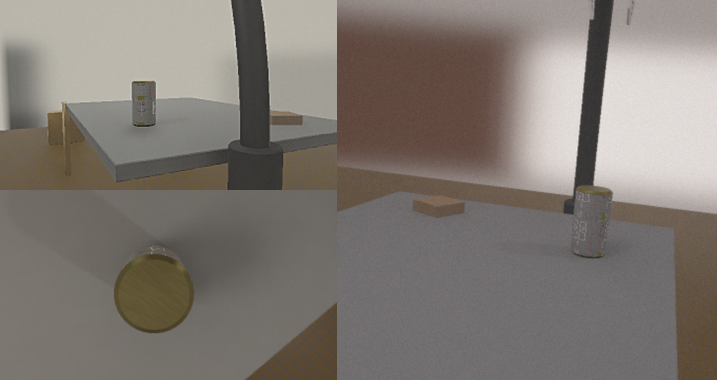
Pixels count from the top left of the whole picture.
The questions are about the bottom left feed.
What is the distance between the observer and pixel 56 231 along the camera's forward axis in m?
0.504

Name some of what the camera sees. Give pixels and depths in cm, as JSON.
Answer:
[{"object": "can", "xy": [153, 290], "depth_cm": 39.2}]

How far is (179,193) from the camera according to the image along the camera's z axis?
1.647 feet

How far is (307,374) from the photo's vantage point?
4.442 feet

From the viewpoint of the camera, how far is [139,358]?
1.723 ft

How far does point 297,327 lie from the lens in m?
0.525

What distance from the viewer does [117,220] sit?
1.653ft
